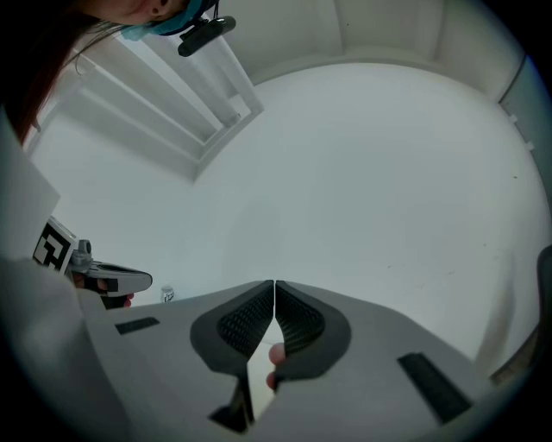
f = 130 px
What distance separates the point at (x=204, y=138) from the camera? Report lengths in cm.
86.2 cm.
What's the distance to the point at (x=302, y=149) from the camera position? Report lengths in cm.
54.1 cm.
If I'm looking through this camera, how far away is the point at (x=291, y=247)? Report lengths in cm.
46.7 cm.
